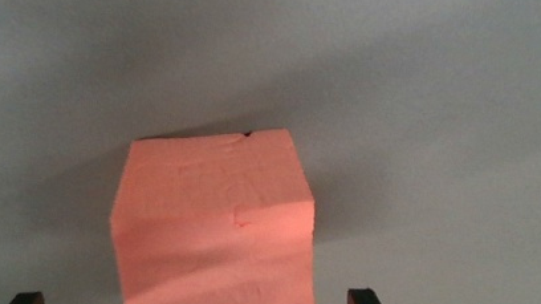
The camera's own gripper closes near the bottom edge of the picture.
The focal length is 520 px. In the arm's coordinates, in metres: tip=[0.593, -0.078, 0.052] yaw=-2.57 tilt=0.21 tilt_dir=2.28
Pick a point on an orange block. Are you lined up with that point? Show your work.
Orange block: pixel (211, 221)
Spot straight below the gripper: (197, 295)
Error right in the picture: about 0.006 m
Error up in the picture: about 0.027 m
Picture right, in the arm's axes = (cos(yaw), sin(yaw)) = (cos(-2.57), sin(-2.57)) = (-0.841, -0.541)
Picture up, in the arm's axes = (-sin(yaw), cos(yaw)) = (0.541, -0.841)
Move = error right * picture right + error up * picture up = 0.006 * (-0.841, -0.541) + 0.027 * (0.541, -0.841) = (0.010, -0.026) m
Target = tip + move = (0.593, -0.078) + (0.010, -0.026) = (0.603, -0.104) m
Length of the move = sqrt(0.010^2 + (-0.026)^2) = 0.028 m
Lined up (within 0.02 m)? 0.028 >= 0.02, so no
